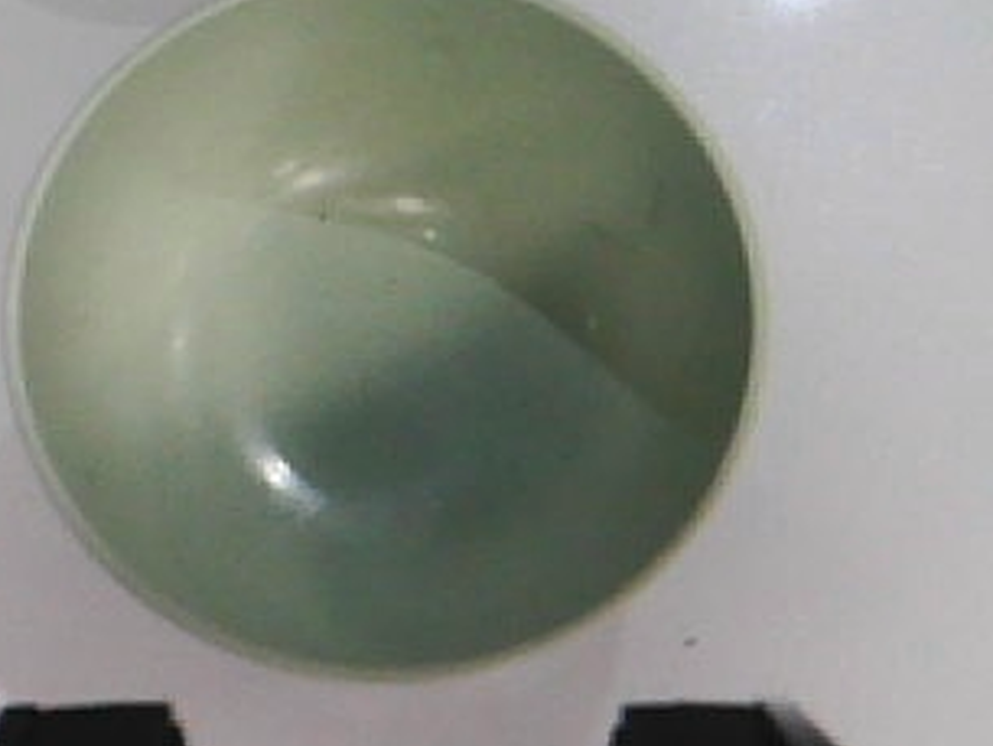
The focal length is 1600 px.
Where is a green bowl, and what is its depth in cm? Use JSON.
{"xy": [382, 294], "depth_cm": 32.4}
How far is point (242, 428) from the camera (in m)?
0.316
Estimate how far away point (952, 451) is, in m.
0.331
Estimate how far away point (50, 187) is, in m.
0.276
